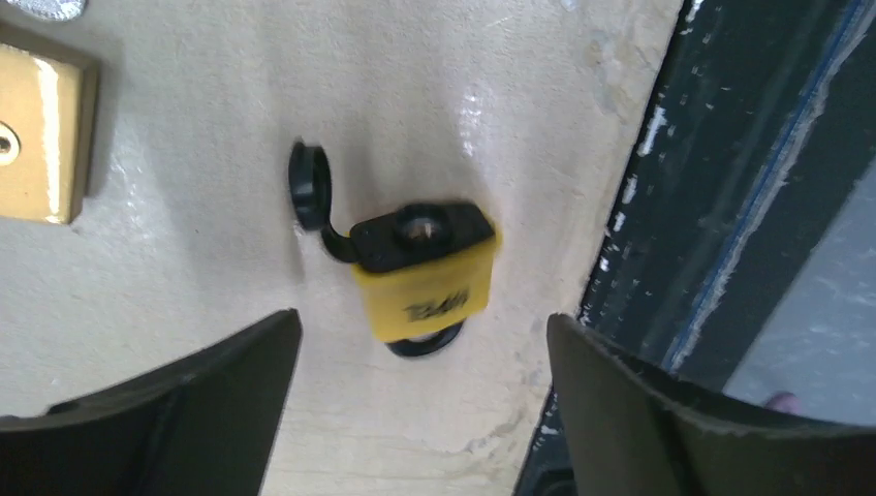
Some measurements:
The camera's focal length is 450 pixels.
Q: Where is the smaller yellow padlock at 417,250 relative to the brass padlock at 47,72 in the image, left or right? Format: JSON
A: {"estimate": "right"}
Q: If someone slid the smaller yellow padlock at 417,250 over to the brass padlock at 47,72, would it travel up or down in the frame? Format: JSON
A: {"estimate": "up"}
